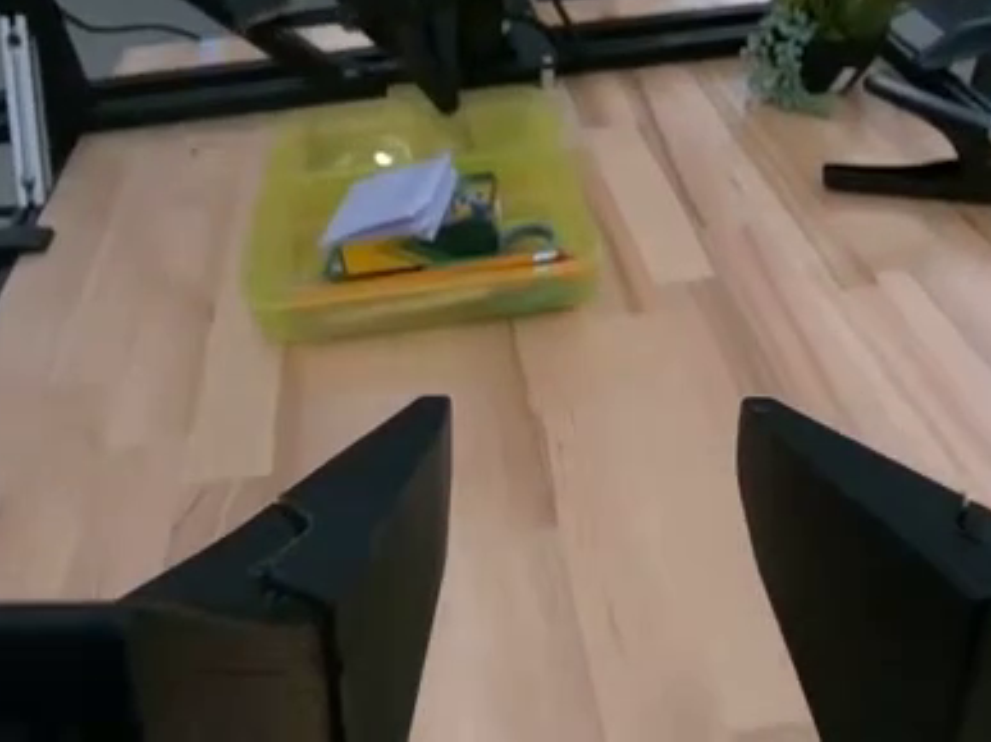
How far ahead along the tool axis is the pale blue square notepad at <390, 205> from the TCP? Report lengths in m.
About 0.406 m.

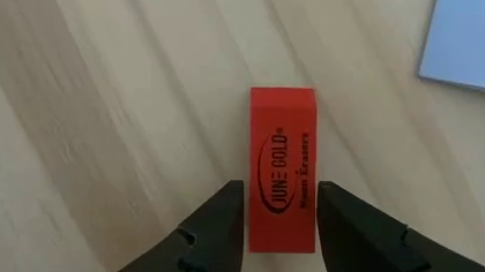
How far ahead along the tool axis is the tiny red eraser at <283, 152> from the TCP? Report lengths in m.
About 0.007 m.

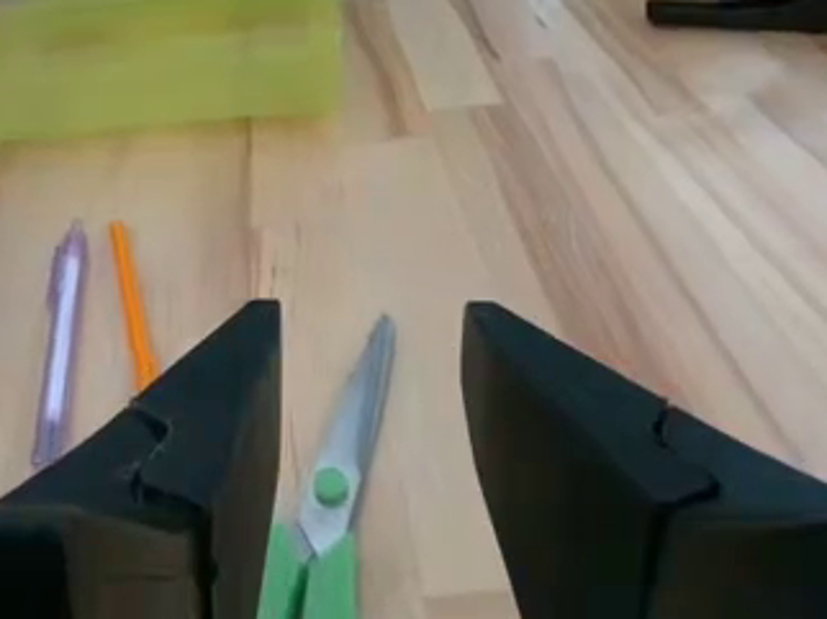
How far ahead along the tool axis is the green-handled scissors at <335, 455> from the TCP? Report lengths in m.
About 0.117 m.

